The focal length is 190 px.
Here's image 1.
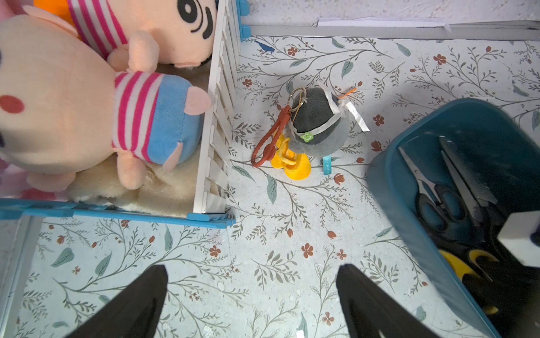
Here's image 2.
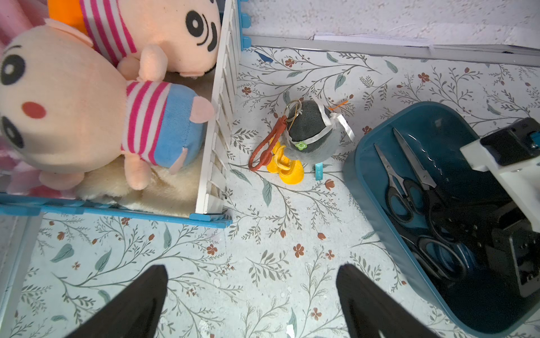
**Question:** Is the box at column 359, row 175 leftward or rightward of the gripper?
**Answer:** right

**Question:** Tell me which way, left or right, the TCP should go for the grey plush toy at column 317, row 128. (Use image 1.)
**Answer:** right

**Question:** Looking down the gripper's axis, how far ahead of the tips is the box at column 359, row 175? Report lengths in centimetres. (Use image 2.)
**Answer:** 14

